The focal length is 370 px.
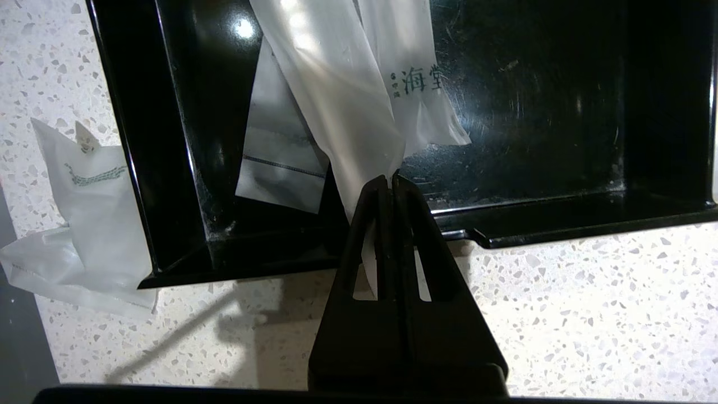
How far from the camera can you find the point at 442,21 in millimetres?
153

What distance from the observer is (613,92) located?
154 mm

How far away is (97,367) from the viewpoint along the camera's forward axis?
19.6cm

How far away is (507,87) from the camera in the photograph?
0.16 metres

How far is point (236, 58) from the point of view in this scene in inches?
6.18

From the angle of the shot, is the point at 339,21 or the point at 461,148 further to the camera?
the point at 461,148

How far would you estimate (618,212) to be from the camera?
13.7 cm

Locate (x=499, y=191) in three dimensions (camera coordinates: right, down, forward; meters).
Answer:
(0.063, -0.007, 0.164)

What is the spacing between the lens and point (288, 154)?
0.530 feet

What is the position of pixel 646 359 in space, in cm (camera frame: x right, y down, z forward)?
(14.5, 7.8, 18.3)

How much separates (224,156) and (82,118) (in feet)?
0.26

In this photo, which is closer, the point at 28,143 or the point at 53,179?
the point at 53,179

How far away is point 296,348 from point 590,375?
0.15m

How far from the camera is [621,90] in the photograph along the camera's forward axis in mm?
154

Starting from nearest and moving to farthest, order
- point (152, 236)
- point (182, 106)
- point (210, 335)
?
point (152, 236)
point (182, 106)
point (210, 335)

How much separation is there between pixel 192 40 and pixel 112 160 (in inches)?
2.51

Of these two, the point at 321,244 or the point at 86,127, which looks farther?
the point at 86,127

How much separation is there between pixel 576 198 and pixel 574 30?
0.07 metres

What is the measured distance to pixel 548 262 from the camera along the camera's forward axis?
0.587ft

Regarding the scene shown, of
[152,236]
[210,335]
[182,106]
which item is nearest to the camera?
[152,236]

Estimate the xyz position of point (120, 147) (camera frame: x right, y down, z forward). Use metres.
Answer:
(-0.111, -0.027, 0.169)

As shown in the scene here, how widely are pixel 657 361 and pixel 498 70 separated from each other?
166 mm

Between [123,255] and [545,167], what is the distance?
189 mm
